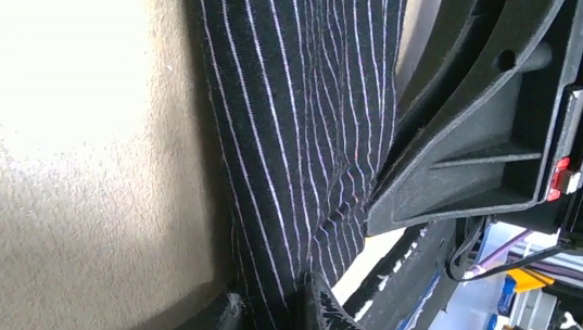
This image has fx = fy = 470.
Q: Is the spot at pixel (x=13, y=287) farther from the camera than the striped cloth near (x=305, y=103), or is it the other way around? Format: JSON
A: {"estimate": "striped cloth near (x=305, y=103)"}
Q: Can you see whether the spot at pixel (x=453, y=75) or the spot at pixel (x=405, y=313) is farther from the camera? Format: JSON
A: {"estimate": "spot at pixel (x=405, y=313)"}
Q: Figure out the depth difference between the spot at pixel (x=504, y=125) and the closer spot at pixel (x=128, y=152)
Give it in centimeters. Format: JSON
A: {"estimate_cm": 9.0}
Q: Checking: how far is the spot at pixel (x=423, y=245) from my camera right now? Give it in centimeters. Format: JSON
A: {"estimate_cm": 31.7}
